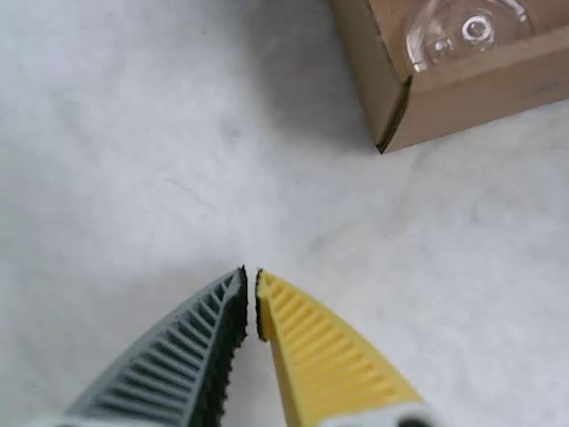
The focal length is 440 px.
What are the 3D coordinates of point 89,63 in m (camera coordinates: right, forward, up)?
(-0.067, 0.149, 0.052)

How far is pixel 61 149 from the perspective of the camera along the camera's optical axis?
0.149 metres

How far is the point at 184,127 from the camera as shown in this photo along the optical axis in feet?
0.482

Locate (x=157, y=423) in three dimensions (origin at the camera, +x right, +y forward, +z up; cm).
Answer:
(-2.3, 8.0, -3.8)

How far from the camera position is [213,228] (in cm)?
14.5

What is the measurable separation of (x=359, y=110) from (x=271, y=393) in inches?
3.71

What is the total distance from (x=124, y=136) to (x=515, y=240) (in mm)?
130

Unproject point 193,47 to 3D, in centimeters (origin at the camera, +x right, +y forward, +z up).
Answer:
(-3.1, 14.8, 5.6)

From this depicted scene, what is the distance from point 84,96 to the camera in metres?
0.149

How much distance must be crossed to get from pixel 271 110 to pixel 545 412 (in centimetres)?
12.6

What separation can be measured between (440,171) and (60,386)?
142 millimetres

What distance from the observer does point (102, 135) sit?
0.148m

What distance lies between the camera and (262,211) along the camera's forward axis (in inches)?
5.67

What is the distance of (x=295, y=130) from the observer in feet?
0.475

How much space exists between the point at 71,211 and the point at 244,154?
2.44 inches

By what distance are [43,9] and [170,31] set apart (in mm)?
46

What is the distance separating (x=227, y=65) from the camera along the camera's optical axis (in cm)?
14.8

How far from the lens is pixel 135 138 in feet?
0.485
